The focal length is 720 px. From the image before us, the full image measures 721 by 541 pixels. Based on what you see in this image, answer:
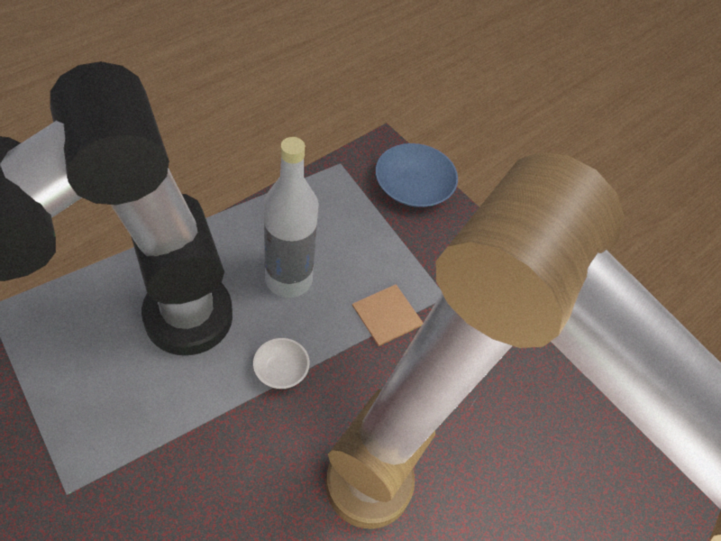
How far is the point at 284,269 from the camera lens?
1.073 m

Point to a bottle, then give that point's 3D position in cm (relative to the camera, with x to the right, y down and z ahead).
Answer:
[290,225], at (-9.5, -6.1, 98.6)

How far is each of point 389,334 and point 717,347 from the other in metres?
1.623

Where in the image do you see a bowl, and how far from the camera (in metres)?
(281, 363), 1.068 metres

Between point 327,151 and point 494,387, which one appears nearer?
point 494,387

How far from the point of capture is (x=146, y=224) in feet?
2.741

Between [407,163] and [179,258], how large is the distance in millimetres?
559

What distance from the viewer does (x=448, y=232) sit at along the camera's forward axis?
124.7 centimetres

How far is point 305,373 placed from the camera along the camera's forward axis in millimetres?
1042

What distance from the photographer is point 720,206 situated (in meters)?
2.652

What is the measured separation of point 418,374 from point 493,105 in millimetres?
2386

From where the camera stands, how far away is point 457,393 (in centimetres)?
61.9

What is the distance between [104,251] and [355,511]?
161.4cm

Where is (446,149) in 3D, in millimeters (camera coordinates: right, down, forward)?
(319, -449, 2679)

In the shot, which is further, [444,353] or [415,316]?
[415,316]

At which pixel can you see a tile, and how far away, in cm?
(387, 315), 113.2 cm

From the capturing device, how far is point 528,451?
103.6 cm

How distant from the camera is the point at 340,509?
934mm

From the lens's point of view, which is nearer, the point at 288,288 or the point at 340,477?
the point at 340,477

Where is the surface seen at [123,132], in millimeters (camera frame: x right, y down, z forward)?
(-227, -132, 693)
